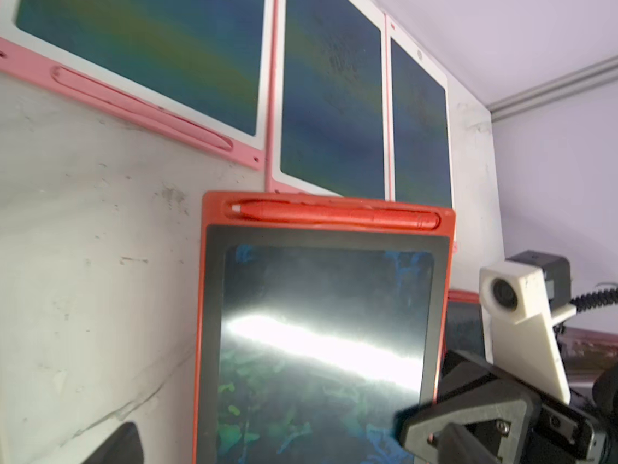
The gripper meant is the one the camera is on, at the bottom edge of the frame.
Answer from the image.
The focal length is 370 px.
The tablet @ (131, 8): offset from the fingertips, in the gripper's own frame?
left by 0.112m, then up by 0.104m, then forward by 0.226m
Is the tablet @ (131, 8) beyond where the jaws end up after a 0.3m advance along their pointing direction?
no
